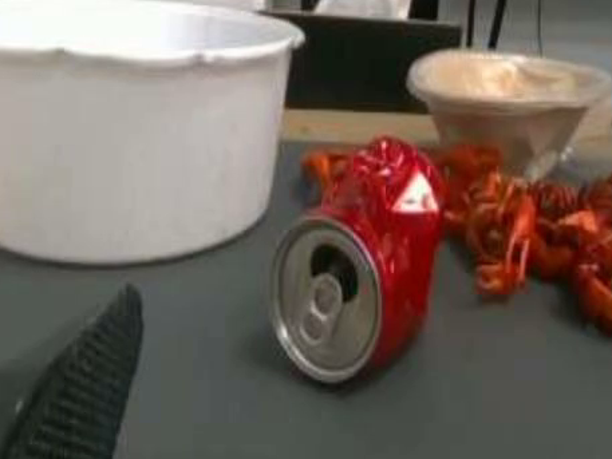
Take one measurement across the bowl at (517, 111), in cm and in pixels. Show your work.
Real size ≈ 12.7 cm
Opposite edges: (409, 88), (579, 125)
Apparent size = √((579 - 409)² + (125 - 88)²) = 174 px
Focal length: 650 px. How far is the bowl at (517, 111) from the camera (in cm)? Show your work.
Distance from the camera = focal length · real size / apparent size = 650 · 12.7 / 174 = 47.4 cm
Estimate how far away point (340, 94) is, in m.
0.721
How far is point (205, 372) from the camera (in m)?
0.280
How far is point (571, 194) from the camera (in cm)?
43.0
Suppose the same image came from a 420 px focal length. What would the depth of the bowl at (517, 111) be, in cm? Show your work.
Distance from the camera = focal length · real size / apparent size = 420 · 12.7 / 174 = 30.7 cm
